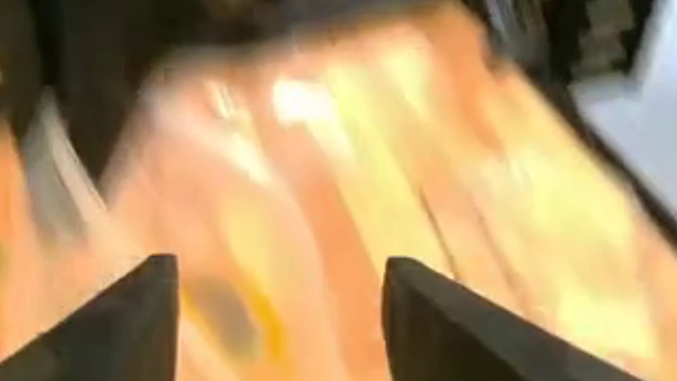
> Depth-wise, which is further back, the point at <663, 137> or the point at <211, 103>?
point at <663, 137>
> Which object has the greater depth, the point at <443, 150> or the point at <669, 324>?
point at <443, 150>
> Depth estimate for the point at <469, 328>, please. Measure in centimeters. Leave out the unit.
8.0
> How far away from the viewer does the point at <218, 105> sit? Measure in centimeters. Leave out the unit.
62.1
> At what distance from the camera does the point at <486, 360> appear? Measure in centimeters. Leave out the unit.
7.4
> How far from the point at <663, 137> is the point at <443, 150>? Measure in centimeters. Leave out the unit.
94.6
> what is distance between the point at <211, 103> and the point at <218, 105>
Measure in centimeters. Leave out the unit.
0.7
